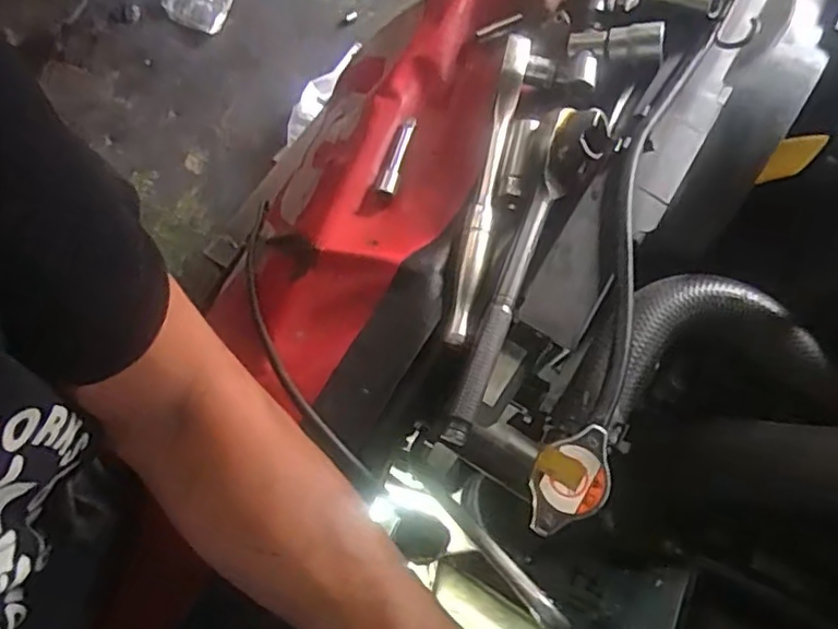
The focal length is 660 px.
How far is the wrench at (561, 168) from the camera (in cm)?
42.9
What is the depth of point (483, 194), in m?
0.453
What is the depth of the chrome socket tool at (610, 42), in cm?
48.6
